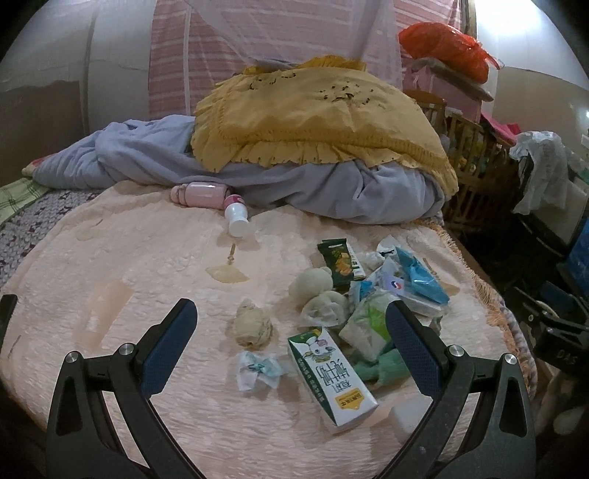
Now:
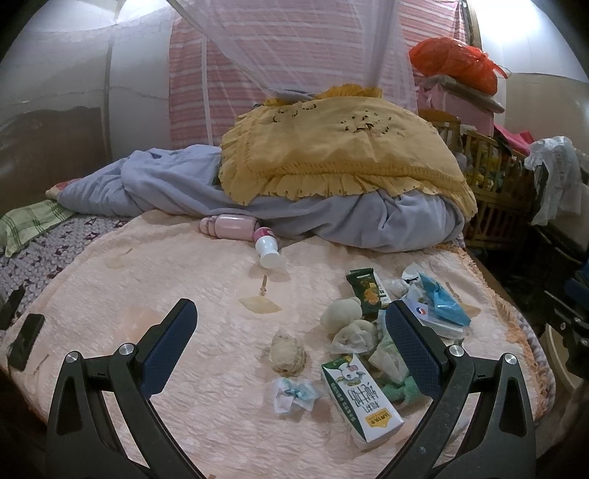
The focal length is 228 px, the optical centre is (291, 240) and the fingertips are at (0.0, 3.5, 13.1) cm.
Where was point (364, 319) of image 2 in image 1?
[335, 290]
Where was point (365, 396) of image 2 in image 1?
[335, 374]
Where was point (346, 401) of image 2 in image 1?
[314, 378]
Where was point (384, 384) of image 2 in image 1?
[355, 361]
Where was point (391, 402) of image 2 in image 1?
[363, 381]
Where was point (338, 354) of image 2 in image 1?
[306, 327]
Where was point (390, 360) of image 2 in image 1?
[363, 336]
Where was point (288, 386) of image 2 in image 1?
[253, 360]
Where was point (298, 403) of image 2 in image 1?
[262, 380]
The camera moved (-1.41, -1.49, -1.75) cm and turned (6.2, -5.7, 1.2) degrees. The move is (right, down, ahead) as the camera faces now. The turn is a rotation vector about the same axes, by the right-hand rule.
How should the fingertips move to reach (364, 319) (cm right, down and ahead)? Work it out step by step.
Match in image 1: (335, 290)
Lens distortion: small
Corrected for the turn = (335, 290) rotated by (-6.2, 5.7, -1.2) degrees = (362, 317)
Shift in x = 362 − 364 = -2 px, too small to triangulate
Depth by eye ≈ 31.9 cm
Right of the camera ≈ 11.1 cm
Down from the camera ≈ 11.9 cm
Offset = (right, down, depth) − fingertips = (11.1, 11.9, 31.9) − (0.0, 3.5, 13.1) = (11.1, 8.4, 18.8) cm
Between the fingers? no
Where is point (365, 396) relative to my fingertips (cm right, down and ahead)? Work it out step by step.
Match in image 1: (335, 374)
Lens distortion: too large to triangulate
Depth by eye ≈ 19.4 cm
Right of the camera ≈ 8.0 cm
Down from the camera ≈ 16.8 cm
Offset = (right, down, depth) − fingertips = (8.0, 16.8, 19.4) − (0.0, 3.5, 13.1) = (8.0, 13.3, 6.3) cm
Between the fingers? no
